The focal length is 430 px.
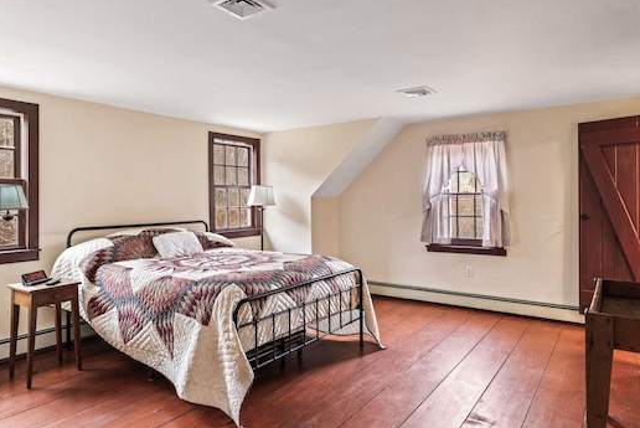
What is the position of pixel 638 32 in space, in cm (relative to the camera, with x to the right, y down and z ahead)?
(186, -106, 244)

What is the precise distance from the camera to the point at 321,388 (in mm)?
2856

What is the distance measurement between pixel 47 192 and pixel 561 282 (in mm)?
4915

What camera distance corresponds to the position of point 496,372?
10.1 feet

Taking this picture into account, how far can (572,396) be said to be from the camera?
2.68m

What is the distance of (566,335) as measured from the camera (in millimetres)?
3858

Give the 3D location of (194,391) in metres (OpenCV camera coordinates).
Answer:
(-0.77, 1.08, 2.61)

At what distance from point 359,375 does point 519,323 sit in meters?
2.12

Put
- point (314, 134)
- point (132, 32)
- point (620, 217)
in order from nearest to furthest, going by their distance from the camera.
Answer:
point (132, 32), point (620, 217), point (314, 134)

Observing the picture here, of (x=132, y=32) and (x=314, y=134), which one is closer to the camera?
(x=132, y=32)

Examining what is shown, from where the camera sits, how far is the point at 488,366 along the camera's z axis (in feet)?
10.5

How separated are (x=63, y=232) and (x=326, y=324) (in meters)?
2.49

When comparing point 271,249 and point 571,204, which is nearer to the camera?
point 571,204

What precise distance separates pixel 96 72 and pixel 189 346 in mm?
2097

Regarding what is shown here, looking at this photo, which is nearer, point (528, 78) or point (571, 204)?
point (528, 78)

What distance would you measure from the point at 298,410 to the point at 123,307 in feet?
4.88

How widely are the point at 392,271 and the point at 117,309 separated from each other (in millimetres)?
3318

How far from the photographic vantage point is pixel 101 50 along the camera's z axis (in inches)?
107

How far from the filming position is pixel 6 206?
119 inches

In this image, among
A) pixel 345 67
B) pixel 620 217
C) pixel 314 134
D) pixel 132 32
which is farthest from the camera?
pixel 314 134

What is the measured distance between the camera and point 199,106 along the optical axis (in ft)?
14.0

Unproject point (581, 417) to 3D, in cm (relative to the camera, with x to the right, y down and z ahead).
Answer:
(152, 118, 241)

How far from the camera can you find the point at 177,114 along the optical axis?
15.3 feet
